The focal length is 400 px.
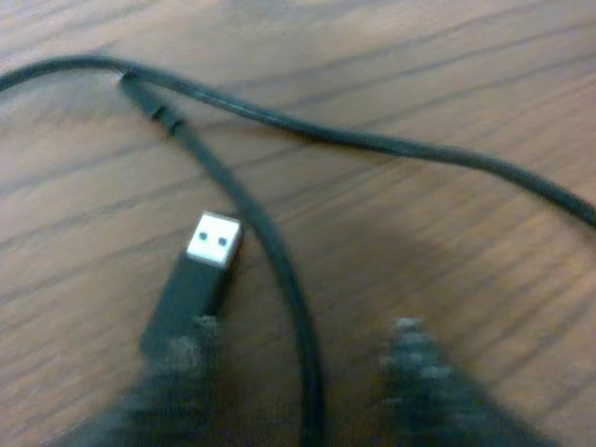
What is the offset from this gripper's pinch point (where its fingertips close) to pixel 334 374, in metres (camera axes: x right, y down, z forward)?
(0.010, 0.003, 0.004)

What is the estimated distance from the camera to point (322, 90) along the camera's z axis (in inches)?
5.39

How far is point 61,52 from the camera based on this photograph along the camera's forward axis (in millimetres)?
157

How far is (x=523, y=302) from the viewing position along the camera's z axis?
0.102 metres

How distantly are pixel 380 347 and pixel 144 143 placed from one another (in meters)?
0.098

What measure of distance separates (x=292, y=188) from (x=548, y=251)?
72 millimetres

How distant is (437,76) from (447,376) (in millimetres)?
101

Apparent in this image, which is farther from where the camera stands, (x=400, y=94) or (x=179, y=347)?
(x=400, y=94)

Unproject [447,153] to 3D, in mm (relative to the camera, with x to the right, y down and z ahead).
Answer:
(45, -21, 120)

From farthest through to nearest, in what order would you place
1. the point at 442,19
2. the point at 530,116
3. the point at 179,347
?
the point at 442,19, the point at 530,116, the point at 179,347

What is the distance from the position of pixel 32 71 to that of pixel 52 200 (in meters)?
0.061

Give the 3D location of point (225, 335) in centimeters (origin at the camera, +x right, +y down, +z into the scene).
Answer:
(-1.9, 2.9, 10.5)

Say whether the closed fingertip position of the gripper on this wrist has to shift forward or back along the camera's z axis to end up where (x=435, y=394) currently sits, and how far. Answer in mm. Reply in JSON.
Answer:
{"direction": "back", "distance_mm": 26}

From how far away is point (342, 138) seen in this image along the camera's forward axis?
126 mm

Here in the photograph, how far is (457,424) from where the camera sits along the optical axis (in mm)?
61

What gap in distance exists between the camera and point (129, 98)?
144mm

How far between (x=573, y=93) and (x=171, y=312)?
138mm

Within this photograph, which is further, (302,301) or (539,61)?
(539,61)

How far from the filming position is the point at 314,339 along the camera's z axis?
4.05 inches

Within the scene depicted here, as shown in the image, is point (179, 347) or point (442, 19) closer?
point (179, 347)

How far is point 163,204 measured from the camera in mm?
124

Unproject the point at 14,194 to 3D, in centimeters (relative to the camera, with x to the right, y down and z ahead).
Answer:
(-9.3, -1.0, 13.0)

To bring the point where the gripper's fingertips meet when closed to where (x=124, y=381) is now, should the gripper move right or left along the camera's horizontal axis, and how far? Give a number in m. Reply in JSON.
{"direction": "left", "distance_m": 0.043}

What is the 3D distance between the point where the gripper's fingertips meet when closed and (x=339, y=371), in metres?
0.012

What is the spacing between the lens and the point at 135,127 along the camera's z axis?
138mm

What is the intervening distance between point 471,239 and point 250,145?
0.236 ft

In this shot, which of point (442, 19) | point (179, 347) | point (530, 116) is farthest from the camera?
point (442, 19)
